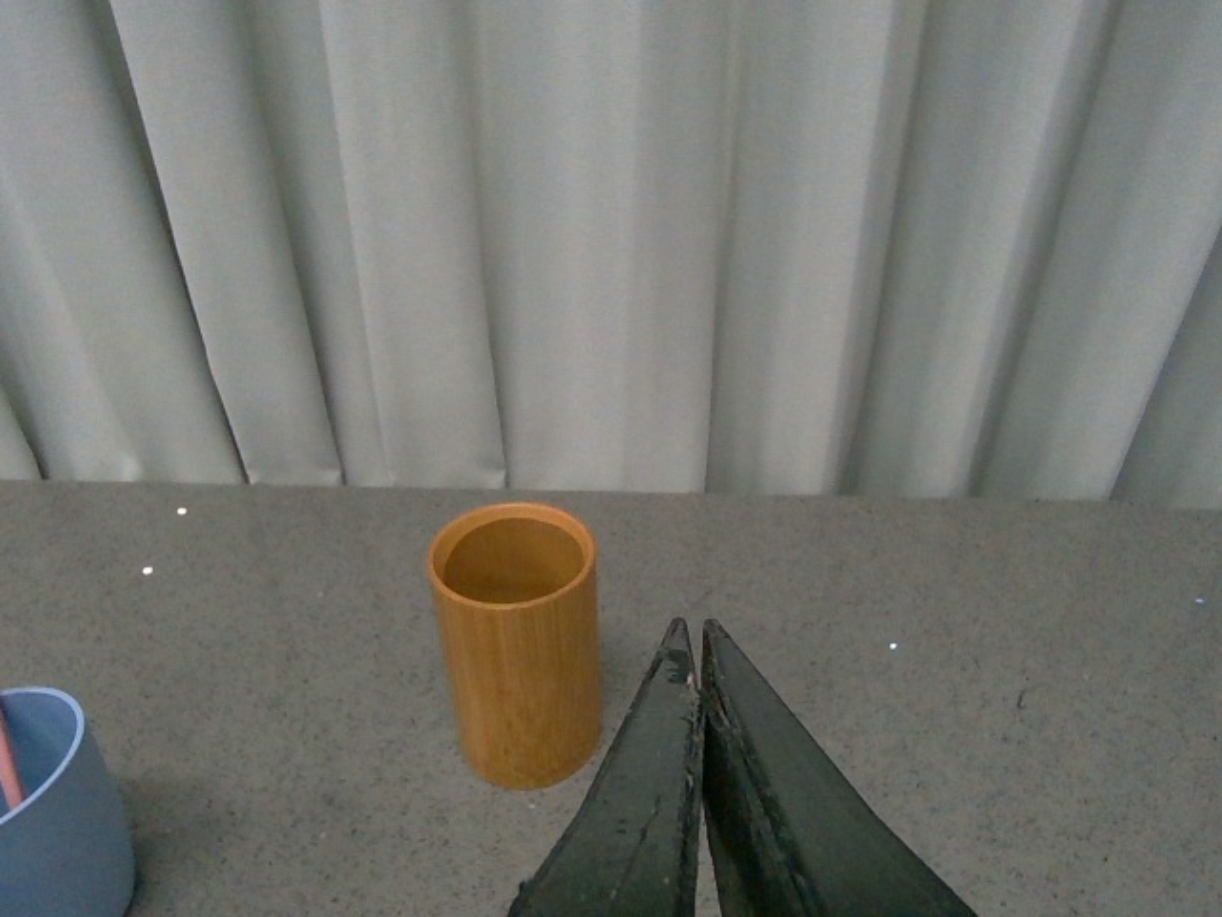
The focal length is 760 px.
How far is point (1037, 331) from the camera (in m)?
0.614
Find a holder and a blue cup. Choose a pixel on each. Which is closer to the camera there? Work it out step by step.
Holder: at (514, 644), depth ~ 34.5 cm
Blue cup: at (60, 810), depth ~ 29.5 cm
Compare the depths: 29.5 < 34.5
Closer to the camera: blue cup
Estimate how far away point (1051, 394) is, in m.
0.633
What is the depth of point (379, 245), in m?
0.528
